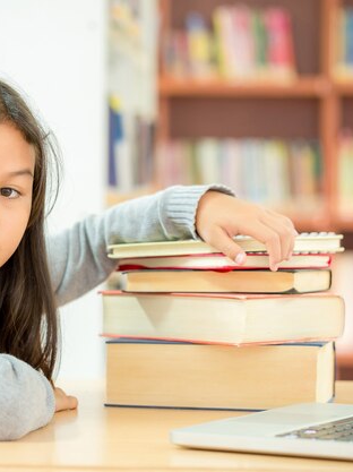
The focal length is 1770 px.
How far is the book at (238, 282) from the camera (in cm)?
174.4
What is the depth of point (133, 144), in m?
3.118
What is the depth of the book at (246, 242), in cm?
175.7
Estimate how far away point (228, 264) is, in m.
1.752
